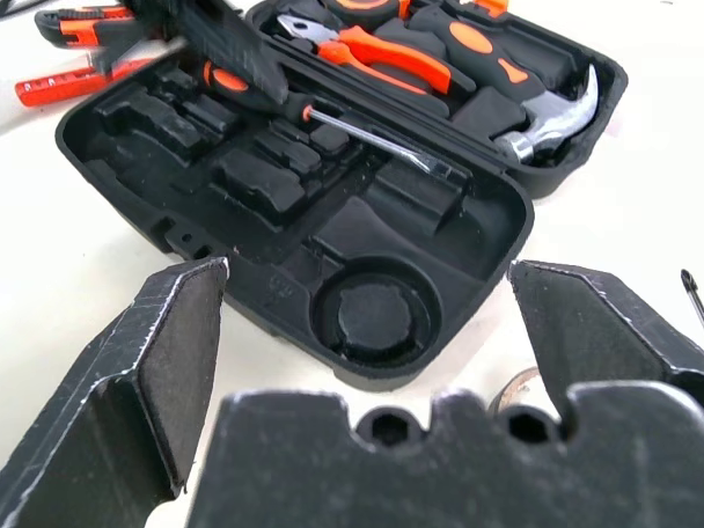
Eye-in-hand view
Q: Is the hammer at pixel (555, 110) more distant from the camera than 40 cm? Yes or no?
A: No.
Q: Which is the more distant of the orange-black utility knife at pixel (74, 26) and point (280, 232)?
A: orange-black utility knife at pixel (74, 26)
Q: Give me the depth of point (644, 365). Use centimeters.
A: 6.3
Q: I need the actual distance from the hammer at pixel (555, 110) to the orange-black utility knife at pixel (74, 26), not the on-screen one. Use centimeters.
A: 31.6
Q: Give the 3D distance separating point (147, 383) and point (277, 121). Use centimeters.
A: 23.8
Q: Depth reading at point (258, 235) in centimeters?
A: 24.1
